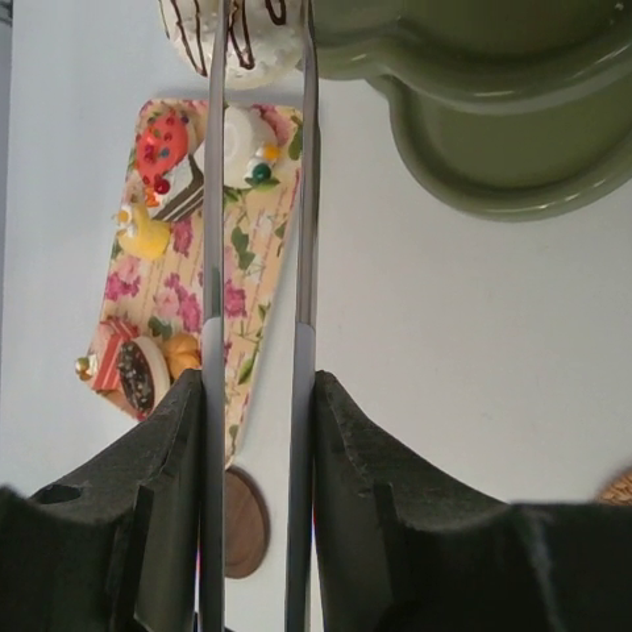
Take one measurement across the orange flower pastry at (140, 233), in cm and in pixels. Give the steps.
Physical size ≈ 5.3 cm
Edges: (117, 214), (163, 252)
Size in pixels = sqrt((163 - 117)^2 + (252 - 214)^2) = 60 px
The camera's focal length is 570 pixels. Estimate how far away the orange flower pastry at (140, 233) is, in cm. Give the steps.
Distance = focal length * physical size / size in pixels = 570 * 5.3 / 60 = 50.4 cm
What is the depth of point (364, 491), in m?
0.073
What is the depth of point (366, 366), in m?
0.394
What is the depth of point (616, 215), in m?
0.298
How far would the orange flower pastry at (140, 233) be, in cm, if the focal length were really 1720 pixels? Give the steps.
Distance = focal length * physical size / size in pixels = 1720 * 5.3 / 60 = 151.9 cm
